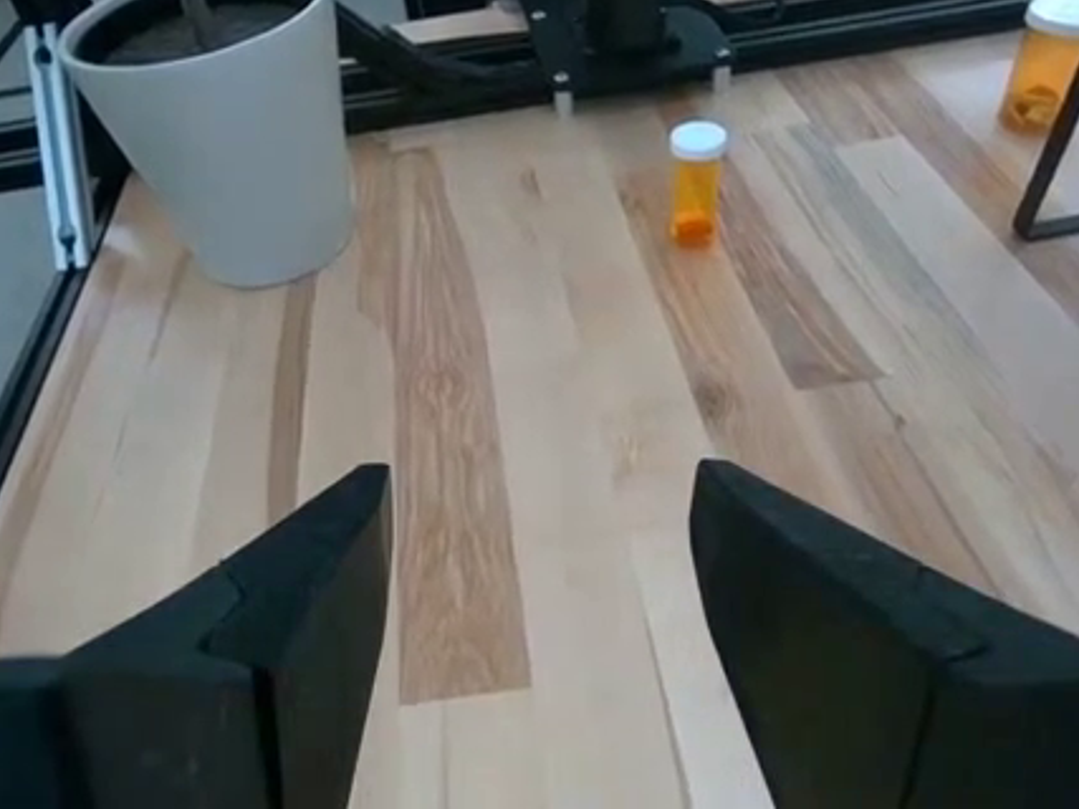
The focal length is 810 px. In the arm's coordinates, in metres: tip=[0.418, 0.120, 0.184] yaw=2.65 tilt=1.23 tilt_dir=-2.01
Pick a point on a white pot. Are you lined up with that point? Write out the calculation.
White pot: pixel (223, 117)
Spot straight below the gripper: below the picture
Gap right in the picture ≈ -0.135 m
Gap up in the picture ≈ 0.294 m
Picture right, in the arm's axes = (cos(yaw), sin(yaw)) = (cos(2.65), sin(2.65)) = (-0.882, 0.472)
Picture up, in the arm's axes = (-sin(yaw), cos(yaw)) = (-0.472, -0.882)
Move = gap right × picture right + gap up × picture up = -0.135 × (-0.882, 0.472) + 0.294 × (-0.472, -0.882) = (-0.020, -0.323) m
Target = tip + move = (0.418, 0.120) + (-0.020, -0.323) = (0.398, -0.203) m
Length of the move = √((-0.020)² + (-0.323)²) = 0.324 m
Lined up (within 0.02 m)? 0.324 ≥ 0.02, so no
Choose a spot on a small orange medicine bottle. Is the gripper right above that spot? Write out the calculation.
Small orange medicine bottle: pixel (696, 137)
Spot straight below the gripper: below the picture
Gap right in the picture ≈ 0.090 m
Gap up in the picture ≈ 0.310 m
Picture right, in the arm's axes = (cos(yaw), sin(yaw)) = (cos(2.65), sin(2.65)) = (-0.882, 0.472)
Picture up, in the arm's axes = (-sin(yaw), cos(yaw)) = (-0.472, -0.882)
Move = gap right × picture right + gap up × picture up = 0.090 × (-0.882, 0.472) + 0.310 × (-0.472, -0.882) = (-0.226, -0.231) m
Target = tip + move = (0.418, 0.120) + (-0.226, -0.231) = (0.192, -0.111) m
Length of the move = √((-0.226)² + (-0.231)²) = 0.323 m
Lined up (within 0.02 m)? 0.323 ≥ 0.02, so no
